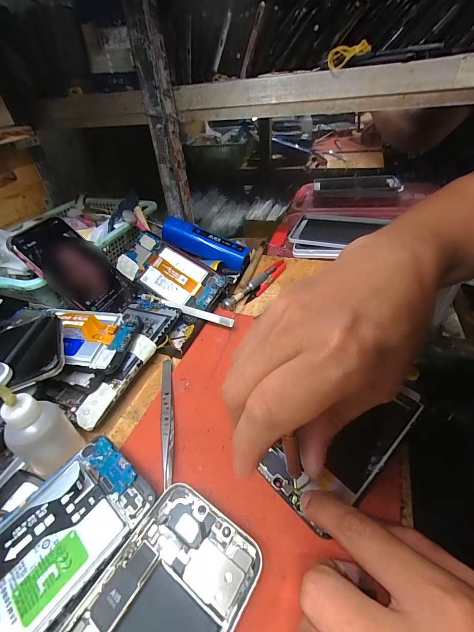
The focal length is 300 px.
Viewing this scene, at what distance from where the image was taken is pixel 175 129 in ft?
1.22

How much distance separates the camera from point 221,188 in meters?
0.85

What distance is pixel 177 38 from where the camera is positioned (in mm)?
360

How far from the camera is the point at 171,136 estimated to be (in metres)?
0.37

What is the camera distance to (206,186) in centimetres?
85.7

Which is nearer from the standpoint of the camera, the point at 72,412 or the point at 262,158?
the point at 72,412

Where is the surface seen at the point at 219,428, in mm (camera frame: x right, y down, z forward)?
(-16, 93, 256)

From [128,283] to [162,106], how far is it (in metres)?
0.22

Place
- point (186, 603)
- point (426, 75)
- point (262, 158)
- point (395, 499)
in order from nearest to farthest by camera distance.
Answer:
point (186, 603), point (395, 499), point (426, 75), point (262, 158)

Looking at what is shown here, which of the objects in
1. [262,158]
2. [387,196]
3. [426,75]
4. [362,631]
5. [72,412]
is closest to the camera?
[362,631]

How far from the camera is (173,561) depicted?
0.569ft

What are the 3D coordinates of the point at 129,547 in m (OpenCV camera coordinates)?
(-0.063, 0.134, 0.179)

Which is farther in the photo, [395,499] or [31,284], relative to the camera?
[31,284]

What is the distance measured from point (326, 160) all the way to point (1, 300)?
2.611ft

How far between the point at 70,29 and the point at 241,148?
50.2 cm

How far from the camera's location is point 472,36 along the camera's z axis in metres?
0.31

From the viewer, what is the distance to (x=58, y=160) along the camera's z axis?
2.020 feet

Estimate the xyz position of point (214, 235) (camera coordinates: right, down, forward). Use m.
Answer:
(-0.032, -0.116, 0.422)

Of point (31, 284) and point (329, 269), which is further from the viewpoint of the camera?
point (31, 284)

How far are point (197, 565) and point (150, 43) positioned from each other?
0.45 metres

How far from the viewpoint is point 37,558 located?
0.17 m

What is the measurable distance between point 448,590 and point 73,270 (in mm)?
386

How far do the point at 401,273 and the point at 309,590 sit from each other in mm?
158
